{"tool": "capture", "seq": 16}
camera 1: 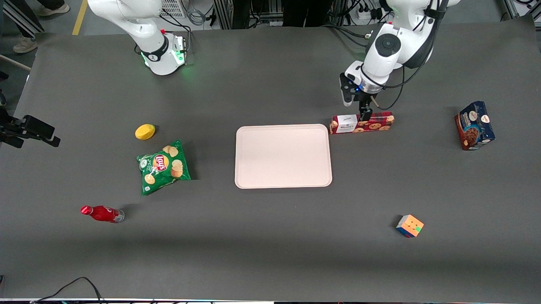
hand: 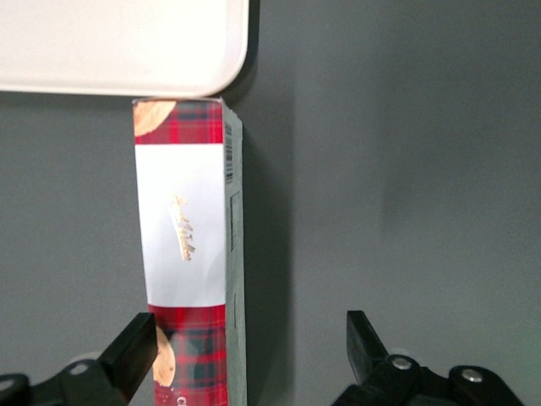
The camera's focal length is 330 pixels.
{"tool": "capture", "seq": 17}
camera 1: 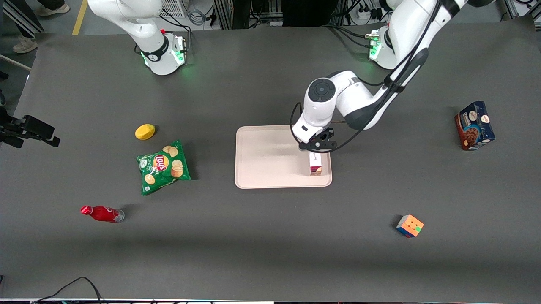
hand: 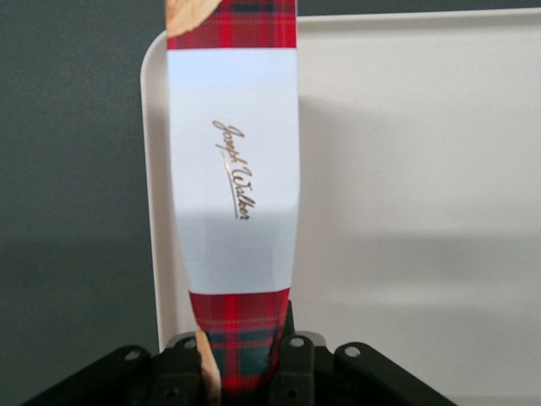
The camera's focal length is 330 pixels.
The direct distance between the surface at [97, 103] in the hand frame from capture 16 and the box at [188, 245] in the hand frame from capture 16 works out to 14.4 cm.
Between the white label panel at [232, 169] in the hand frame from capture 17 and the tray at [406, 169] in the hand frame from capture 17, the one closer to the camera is the white label panel.
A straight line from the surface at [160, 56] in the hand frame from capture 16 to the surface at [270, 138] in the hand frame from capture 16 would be 9.0 cm long.
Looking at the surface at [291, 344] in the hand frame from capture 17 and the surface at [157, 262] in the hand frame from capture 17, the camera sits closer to the surface at [291, 344] in the hand frame from capture 17.
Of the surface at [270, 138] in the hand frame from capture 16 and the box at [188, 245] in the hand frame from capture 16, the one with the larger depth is the surface at [270, 138] in the hand frame from capture 16.
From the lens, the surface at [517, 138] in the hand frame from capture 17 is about 21.4 cm away.
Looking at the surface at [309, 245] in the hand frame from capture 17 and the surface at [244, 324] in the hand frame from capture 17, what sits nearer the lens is the surface at [244, 324] in the hand frame from capture 17.
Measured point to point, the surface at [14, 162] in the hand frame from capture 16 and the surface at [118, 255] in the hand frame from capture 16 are 9.9 cm apart.
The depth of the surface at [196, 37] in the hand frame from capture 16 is 21.2 cm.
